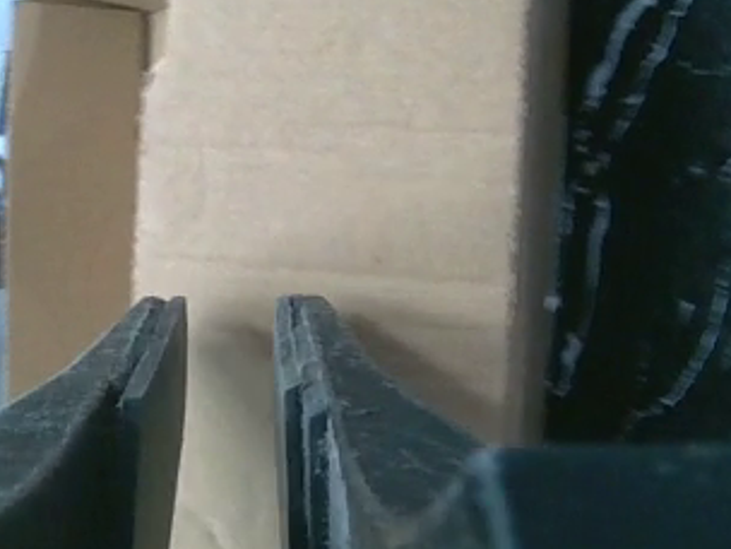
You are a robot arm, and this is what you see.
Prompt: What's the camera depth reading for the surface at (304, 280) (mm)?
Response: It's roughly 150 millimeters from the lens.

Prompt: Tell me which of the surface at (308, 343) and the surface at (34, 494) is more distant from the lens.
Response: The surface at (308, 343) is the more distant one.

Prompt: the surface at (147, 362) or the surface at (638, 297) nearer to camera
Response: The surface at (147, 362) is closest.

